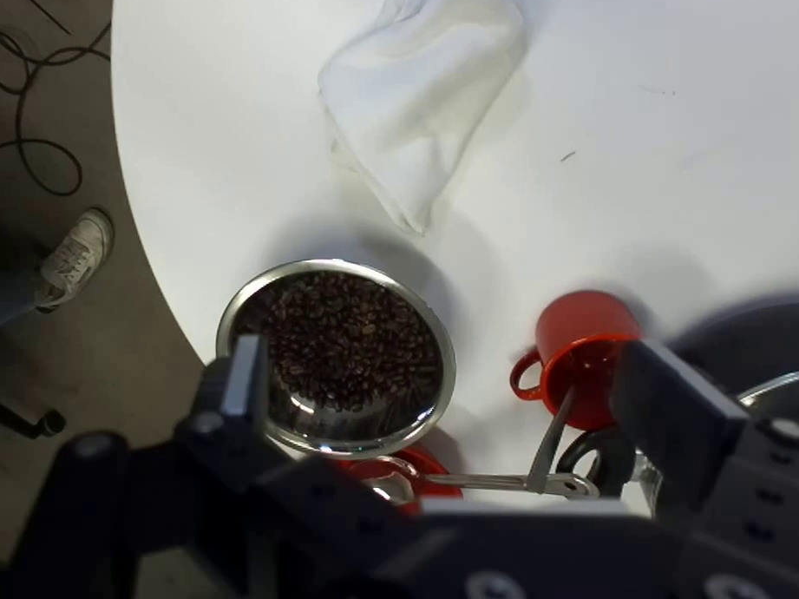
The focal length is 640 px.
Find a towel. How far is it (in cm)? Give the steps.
Pixel: (412, 81)
Edges: (344, 46), (480, 119)
Apparent size = sqrt((480 - 344)**2 + (119 - 46)**2) = 154 px
True size ~ 11.7 cm
Distance from the camera = focal length * true size / apparent size = 640 * 11.7 / 154 = 48.6 cm
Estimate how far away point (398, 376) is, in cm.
56.7
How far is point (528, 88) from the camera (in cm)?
48.0
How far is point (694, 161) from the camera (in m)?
0.486
